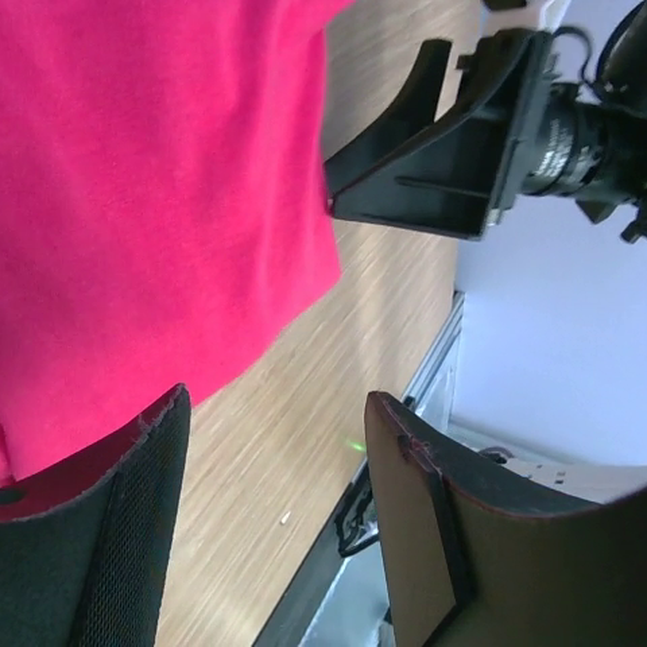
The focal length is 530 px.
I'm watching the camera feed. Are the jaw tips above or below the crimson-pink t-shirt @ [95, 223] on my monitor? Below.
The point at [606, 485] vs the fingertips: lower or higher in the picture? Lower.
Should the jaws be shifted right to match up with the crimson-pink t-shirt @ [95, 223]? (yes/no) No.
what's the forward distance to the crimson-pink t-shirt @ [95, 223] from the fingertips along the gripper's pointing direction 5.9 centimeters.
